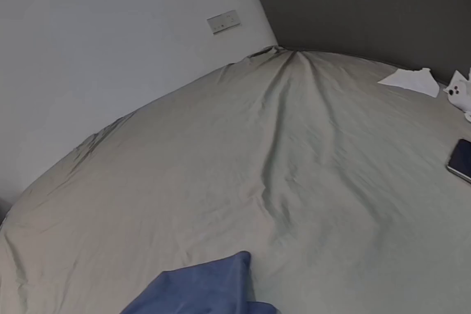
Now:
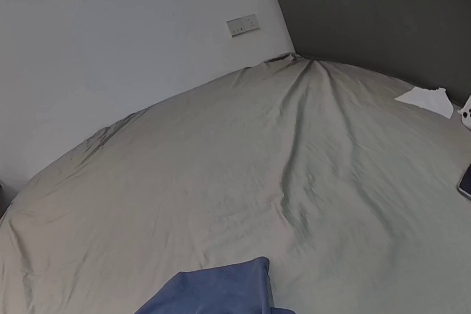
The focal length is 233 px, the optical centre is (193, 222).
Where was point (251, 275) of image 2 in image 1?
[231, 270]
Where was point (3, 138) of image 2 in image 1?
out of view
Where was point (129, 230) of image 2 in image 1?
[116, 233]
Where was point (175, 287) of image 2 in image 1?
[158, 287]
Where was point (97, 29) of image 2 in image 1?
[79, 37]
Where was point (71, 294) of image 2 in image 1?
[63, 300]
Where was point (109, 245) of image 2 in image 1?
[98, 250]
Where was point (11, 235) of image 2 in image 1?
[7, 248]
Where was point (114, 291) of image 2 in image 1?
[103, 294]
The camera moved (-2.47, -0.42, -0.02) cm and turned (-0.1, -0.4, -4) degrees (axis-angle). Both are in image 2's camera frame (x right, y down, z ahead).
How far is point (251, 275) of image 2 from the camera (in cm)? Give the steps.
In image 1: (231, 270)
Lens distortion: small
With the camera's turn undone = (231, 270) rotated by (0.1, 0.4, 4) degrees = (229, 272)
Disparity in x = 229 - 251 = -22 px
Pixels from centre = 229 - 193 = 36 px
Depth = (focal length * move right - pixels from centre * move ahead) / disparity = (233 * (-2.47) - 36 * (-0.02)) / (-22) = (-575.51 - (-0.72)) / (-22) = -574.79 / (-22) = 26.1 cm
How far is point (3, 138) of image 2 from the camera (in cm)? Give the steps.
In image 1: out of view, so can't triangulate
Estimated depth: about 120.9 cm
